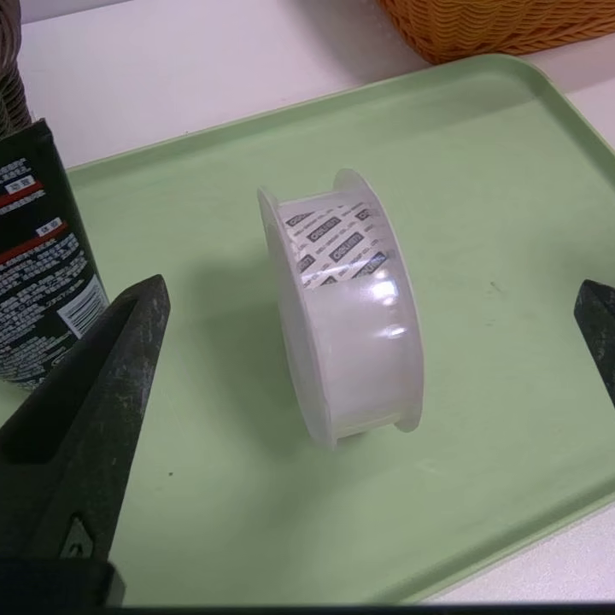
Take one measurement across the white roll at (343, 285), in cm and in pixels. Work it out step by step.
True size ≈ 8.2 cm
Edge pixels: (326, 192), (369, 429)
Apparent size = √((369 - 326)² + (429 - 192)²) = 241 px
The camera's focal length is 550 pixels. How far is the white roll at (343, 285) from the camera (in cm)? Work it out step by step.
Distance = focal length · true size / apparent size = 550 · 8.2 / 241 = 18.7 cm
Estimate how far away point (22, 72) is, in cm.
36.4
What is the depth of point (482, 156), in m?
0.332
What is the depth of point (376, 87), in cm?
34.6
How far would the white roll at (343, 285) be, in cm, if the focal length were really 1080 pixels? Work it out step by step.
Distance = focal length · true size / apparent size = 1080 · 8.2 / 241 = 36.7 cm
